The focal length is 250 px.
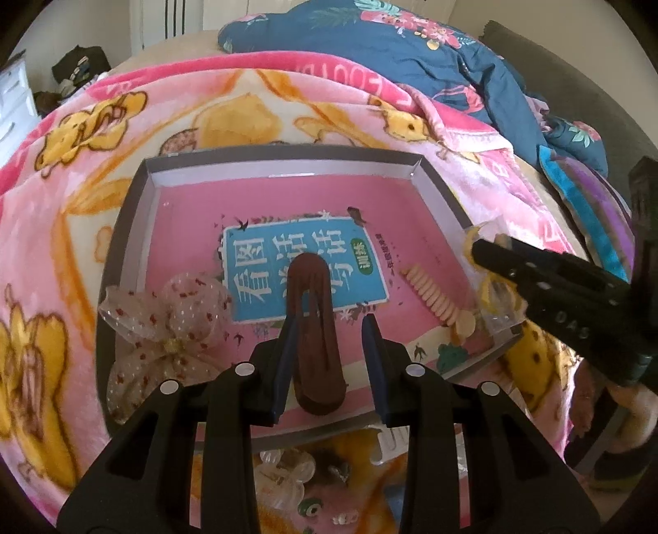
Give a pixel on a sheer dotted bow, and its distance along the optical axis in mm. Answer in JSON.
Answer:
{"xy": [165, 325], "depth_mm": 120}

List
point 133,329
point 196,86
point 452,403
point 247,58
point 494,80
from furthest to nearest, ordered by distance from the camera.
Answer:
point 494,80 → point 247,58 → point 196,86 → point 133,329 → point 452,403

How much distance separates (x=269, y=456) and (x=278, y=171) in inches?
9.32

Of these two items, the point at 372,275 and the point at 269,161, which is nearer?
the point at 372,275

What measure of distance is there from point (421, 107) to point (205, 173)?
37.9 cm

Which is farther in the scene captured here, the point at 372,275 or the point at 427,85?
the point at 427,85

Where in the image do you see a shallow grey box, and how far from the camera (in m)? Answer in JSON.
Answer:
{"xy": [136, 214], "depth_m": 0.165}

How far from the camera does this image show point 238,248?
0.625 ft

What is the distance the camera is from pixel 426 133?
365 millimetres

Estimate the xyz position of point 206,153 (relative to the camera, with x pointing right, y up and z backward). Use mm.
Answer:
(-114, 101, -200)

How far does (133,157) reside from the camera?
0.219 metres

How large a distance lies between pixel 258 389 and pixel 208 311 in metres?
0.076

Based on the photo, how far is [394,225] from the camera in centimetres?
24.3

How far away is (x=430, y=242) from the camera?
0.242 meters

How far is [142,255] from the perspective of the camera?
0.545 feet

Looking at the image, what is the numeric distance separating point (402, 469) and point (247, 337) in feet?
0.474

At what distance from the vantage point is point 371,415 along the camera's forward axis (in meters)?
0.119

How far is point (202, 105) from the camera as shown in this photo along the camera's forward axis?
29.8 centimetres

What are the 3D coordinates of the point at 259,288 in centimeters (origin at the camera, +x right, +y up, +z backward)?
(-5.0, -1.9, -17.6)

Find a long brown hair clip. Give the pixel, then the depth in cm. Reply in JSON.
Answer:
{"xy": [315, 329], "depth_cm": 16.6}

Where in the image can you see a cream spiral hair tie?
(432, 296)
